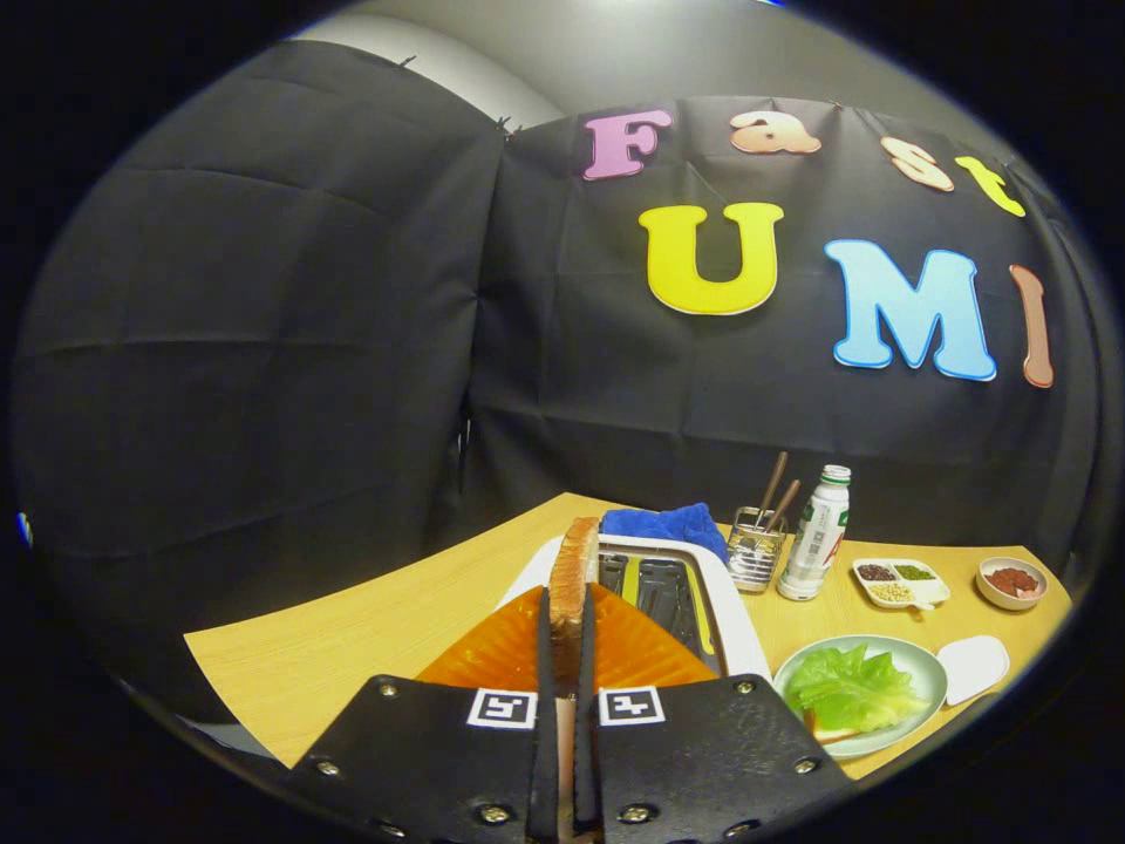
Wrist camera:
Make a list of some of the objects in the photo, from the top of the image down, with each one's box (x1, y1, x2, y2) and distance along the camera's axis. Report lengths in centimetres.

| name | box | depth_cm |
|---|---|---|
| yellow letter | [639, 203, 784, 315] | 72.1 |
| white bottle | [777, 464, 851, 600] | 37.8 |
| blue cloth | [599, 503, 728, 561] | 50.3 |

